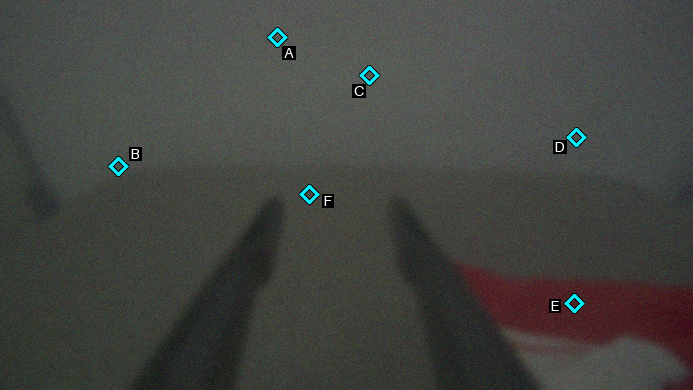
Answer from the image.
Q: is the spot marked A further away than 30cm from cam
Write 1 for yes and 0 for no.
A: 1
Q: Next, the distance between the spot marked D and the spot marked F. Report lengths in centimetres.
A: 76.6cm
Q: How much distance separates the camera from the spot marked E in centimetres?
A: 24.3cm
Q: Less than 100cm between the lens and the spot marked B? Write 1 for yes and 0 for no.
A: 1
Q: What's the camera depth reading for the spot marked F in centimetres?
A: 40.7cm
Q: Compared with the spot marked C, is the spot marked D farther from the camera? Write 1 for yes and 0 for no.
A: 1
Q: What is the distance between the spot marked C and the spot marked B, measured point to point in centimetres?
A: 66.6cm
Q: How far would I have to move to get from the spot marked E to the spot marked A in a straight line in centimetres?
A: 63.0cm
